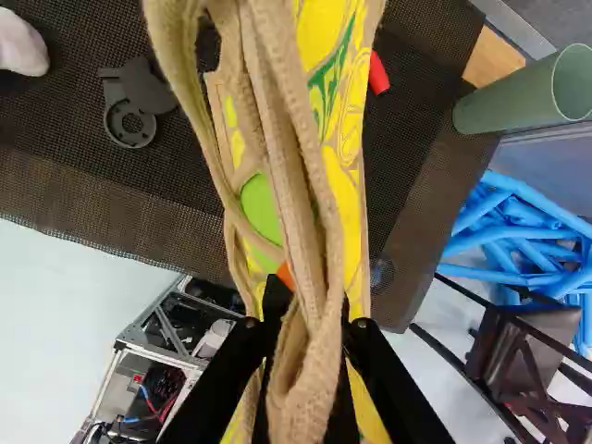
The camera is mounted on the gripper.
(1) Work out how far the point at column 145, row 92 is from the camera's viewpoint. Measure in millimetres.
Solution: 307 millimetres
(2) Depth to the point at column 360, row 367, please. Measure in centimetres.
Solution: 11.5 centimetres
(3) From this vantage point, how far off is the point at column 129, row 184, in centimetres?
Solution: 34.3 centimetres
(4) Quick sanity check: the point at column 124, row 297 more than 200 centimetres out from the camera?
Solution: no
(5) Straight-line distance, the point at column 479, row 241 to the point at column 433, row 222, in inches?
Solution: 32.6 inches
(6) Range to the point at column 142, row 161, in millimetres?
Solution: 341 millimetres
